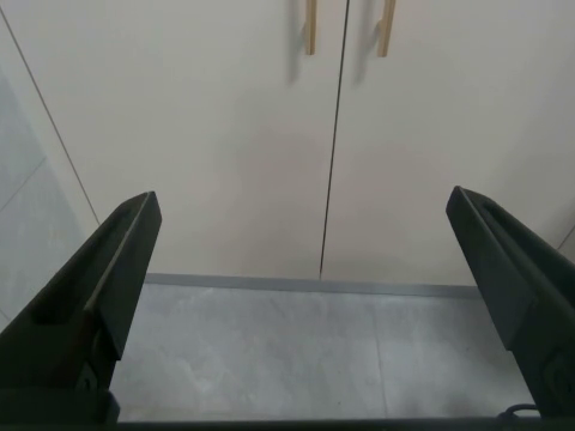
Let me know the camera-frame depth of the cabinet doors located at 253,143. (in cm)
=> 57.2
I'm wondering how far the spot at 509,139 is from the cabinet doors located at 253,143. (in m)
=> 0.364
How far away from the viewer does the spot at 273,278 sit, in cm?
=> 79.8
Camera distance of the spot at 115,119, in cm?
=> 55.2
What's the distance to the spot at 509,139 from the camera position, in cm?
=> 55.6
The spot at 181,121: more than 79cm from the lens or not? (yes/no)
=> no
